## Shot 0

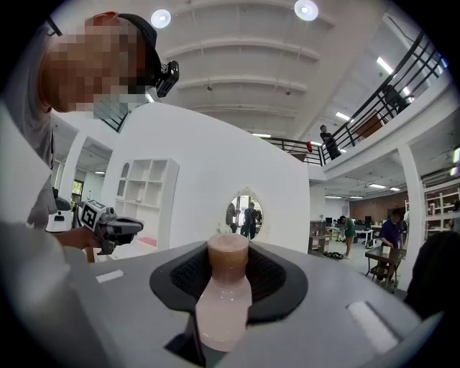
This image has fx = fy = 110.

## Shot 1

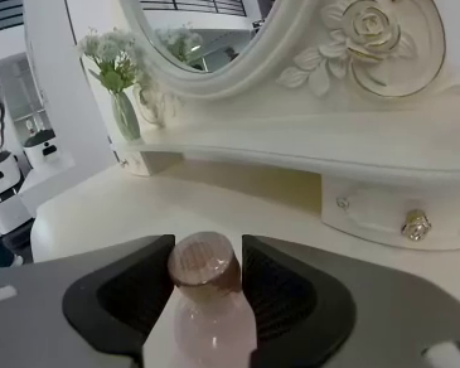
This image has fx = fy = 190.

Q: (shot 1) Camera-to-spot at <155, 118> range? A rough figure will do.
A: The camera is 0.5 metres from the spot at <155, 118>.
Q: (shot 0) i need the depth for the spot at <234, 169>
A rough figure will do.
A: About 1.4 metres.
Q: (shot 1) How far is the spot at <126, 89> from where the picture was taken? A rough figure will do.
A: Roughly 0.4 metres from the viewpoint.
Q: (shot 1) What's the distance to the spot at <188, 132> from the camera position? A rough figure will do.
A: 0.4 metres from the camera.
